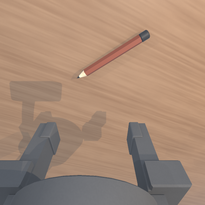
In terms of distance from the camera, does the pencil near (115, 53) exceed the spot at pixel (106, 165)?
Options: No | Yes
No
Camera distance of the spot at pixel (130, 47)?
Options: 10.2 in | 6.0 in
6.0 in
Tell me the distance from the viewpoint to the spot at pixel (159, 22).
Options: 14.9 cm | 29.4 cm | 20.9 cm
14.9 cm
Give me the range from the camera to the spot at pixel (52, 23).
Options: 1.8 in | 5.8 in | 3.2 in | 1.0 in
5.8 in
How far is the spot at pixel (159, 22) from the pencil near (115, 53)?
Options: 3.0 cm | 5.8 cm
5.8 cm
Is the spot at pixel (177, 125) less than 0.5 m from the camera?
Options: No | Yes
Yes
